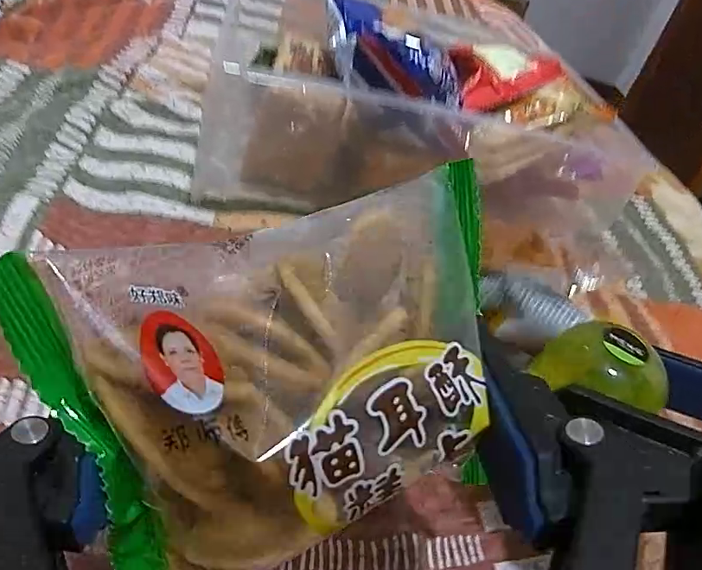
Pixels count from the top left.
### What depth would a depth sensor at the camera report for the surface at <204, 234>, in cm?
23.4

### Looking at this photo, what's the depth of the surface at <578, 164>, in cm?
26.1

### What's the camera depth reading for the surface at <259, 566>, in cm?
8.2

### Along the optical axis, what's the offset from the surface at <290, 446> to the surface at <595, 197>, in cm?
20.6

### What distance separates the surface at <487, 346> from the camera, in cm?
10.7

